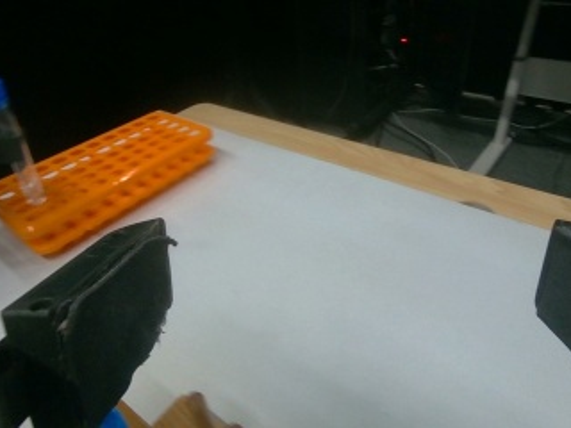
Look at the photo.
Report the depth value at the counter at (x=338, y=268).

About 36.5cm.

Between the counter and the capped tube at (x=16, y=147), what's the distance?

About 29.6cm.

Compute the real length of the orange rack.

About 23.4cm.

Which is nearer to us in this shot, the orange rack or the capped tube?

The capped tube.

